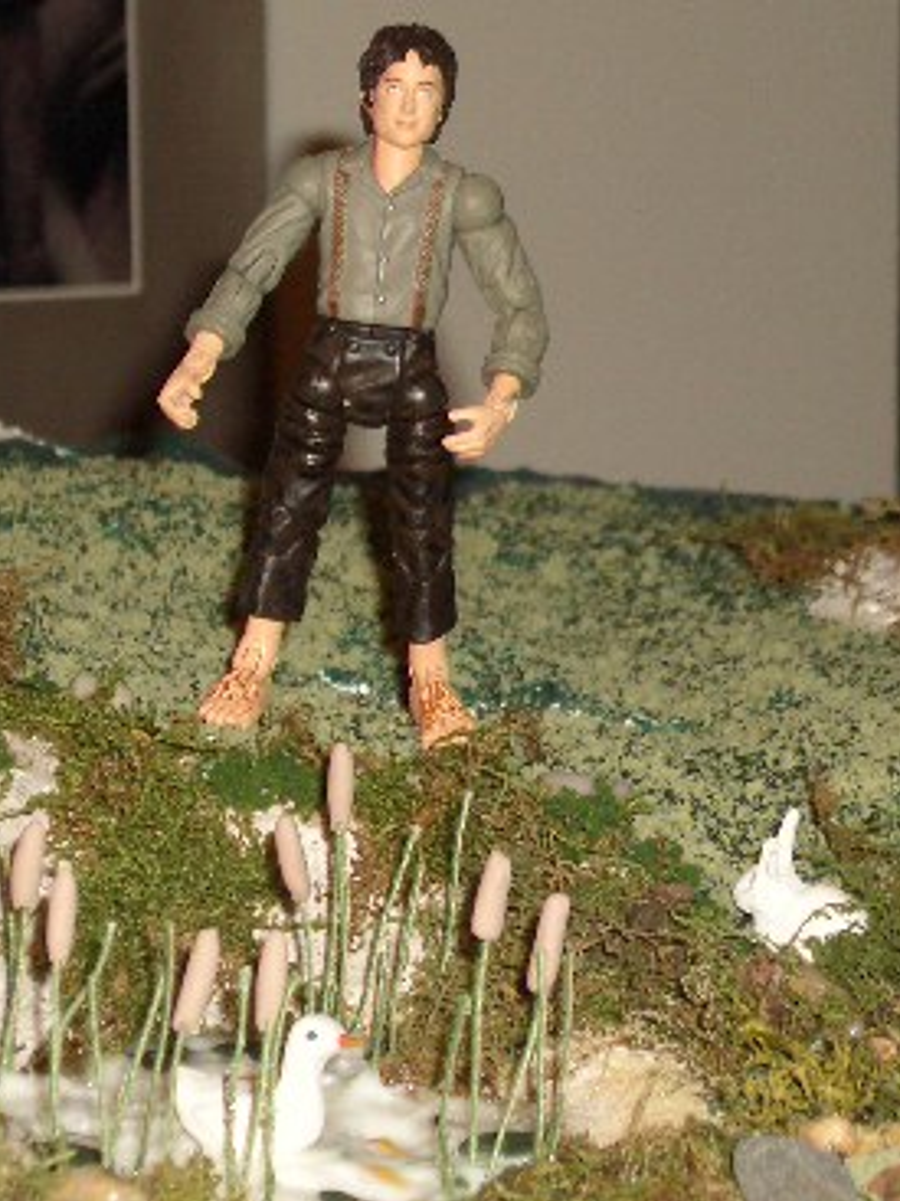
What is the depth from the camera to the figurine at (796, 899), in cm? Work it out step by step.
Edges: (784, 813), (862, 932)
Actual size across the view ≈ 2.2 cm
Apparent size = √((862 − 784)² + (932 − 813)²) = 142 px
Focal length ≈ 4460 px
Depth = focal length × actual size / apparent size = 4460 × 2.2 / 142 = 69.1 cm
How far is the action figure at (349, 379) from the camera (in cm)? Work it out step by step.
Edges: (395, 22), (253, 726)
Actual size across the view ≈ 11.9 cm
Apparent size = √((395 − 253)² + (726 − 22)²) = 718 px
Depth = focal length × actual size / apparent size = 4460 × 11.9 / 718 = 73.9 cm
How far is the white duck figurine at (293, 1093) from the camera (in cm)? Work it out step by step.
Edges: (178, 1118), (359, 1046)
Actual size across the view ≈ 2.6 cm
Apparent size = √((359 − 178)² + (1118 − 1046)²) = 195 px
Depth = focal length × actual size / apparent size = 4460 × 2.6 / 195 = 59.5 cm
